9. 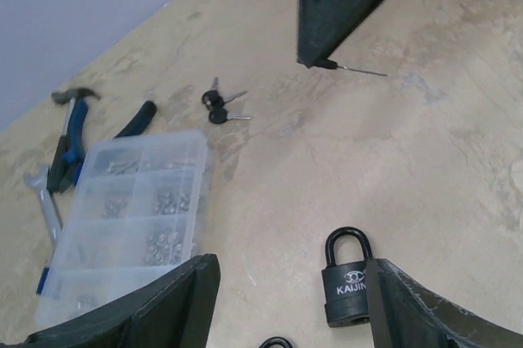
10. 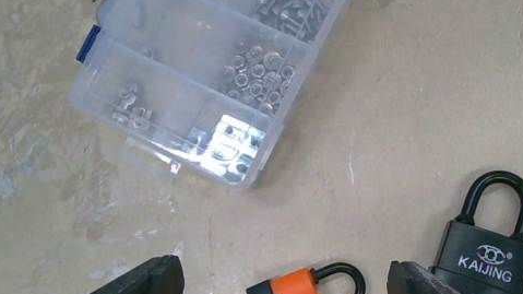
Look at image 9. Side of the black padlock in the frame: right.
